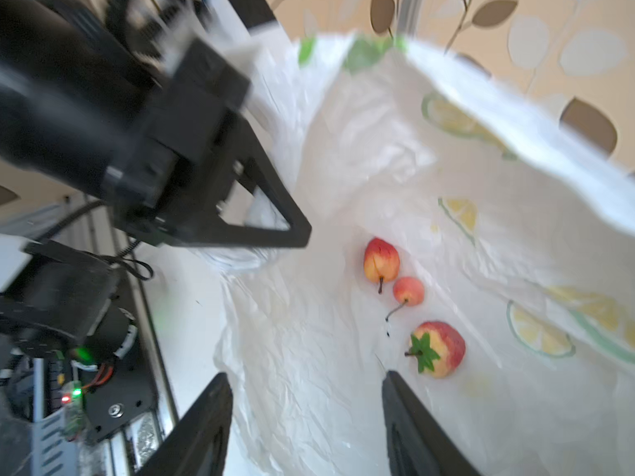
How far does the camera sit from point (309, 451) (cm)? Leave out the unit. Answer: 28.9
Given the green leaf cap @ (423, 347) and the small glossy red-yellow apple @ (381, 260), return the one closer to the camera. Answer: green leaf cap
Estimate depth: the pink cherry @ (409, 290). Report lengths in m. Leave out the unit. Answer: 0.371
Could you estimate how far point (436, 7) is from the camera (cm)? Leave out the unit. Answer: 61.5
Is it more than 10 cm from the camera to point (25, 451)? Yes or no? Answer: Yes
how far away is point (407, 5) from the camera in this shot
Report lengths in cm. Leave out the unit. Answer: 64.1
